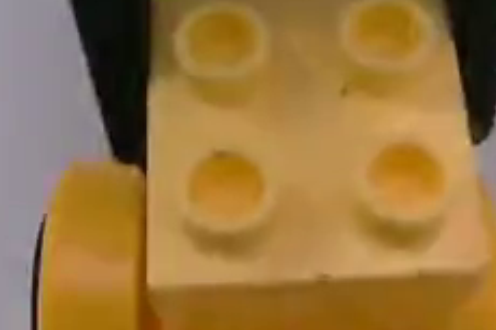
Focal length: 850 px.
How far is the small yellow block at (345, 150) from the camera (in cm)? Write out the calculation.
True size ≈ 3.2 cm
Endpoints: (150, 159), (471, 145)
Apparent size = √((471 - 150)² + (159 - 145)²) = 321 px
Distance = focal length × true size / apparent size = 850 × 3.2 / 321 = 8.5 cm
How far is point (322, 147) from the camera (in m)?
0.085
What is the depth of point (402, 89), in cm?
8.7
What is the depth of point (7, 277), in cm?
13.2
